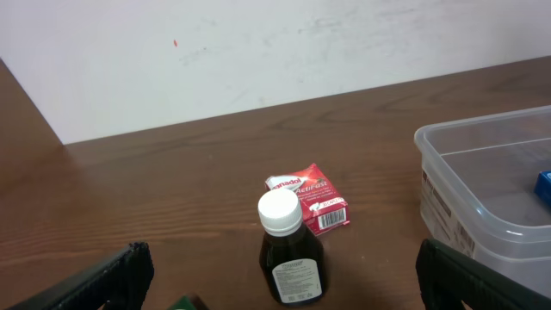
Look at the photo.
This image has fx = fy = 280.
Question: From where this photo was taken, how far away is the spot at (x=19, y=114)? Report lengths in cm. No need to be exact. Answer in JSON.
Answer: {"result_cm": 59}

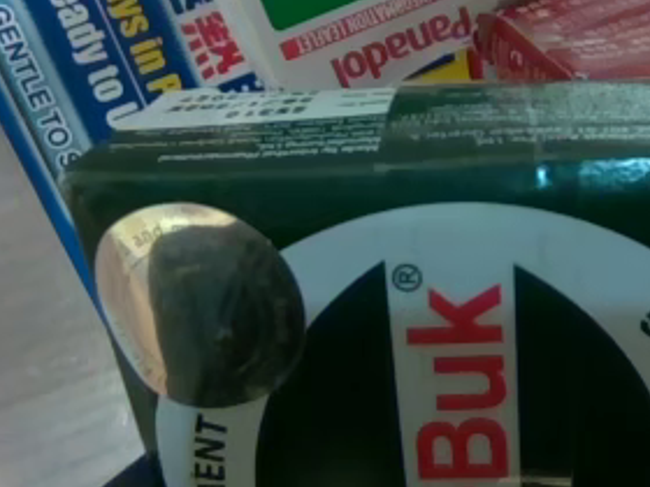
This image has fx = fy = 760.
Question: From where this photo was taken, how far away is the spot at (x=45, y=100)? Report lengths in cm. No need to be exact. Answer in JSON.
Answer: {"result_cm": 14}

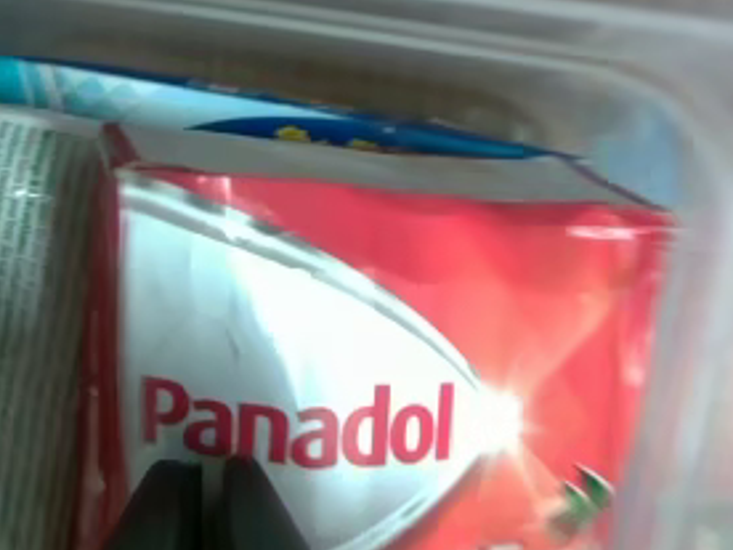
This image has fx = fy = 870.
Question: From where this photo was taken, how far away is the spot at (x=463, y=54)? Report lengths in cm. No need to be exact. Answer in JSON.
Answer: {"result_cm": 16}

